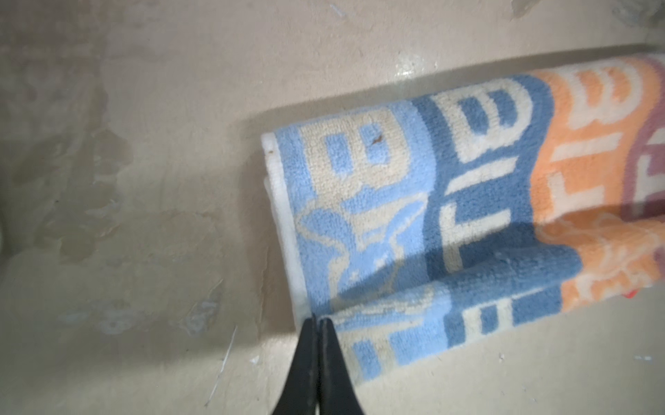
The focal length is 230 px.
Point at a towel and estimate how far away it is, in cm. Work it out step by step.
Location: (469, 208)
Edges: (458, 88), (510, 328)
Size in the image = √((510 - 458)² + (328 - 88)²) = 246 px
Physical size ≈ 11.0 cm
Depth = focal length × physical size / size in the image = 230 × 11.0 / 246 = 10.3 cm
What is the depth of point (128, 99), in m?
0.108
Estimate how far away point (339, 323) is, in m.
0.097
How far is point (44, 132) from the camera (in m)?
0.103
